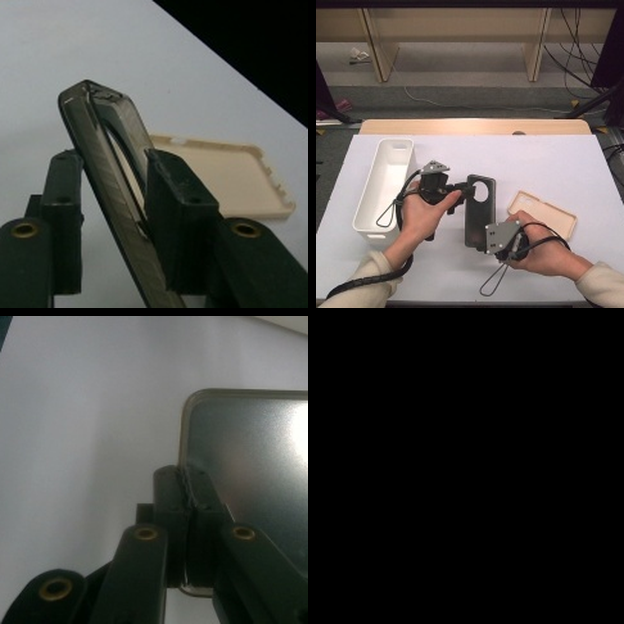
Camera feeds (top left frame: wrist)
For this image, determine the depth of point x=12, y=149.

23.5 cm

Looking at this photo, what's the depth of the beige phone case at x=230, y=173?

33.4 cm

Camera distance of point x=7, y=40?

31.0 cm

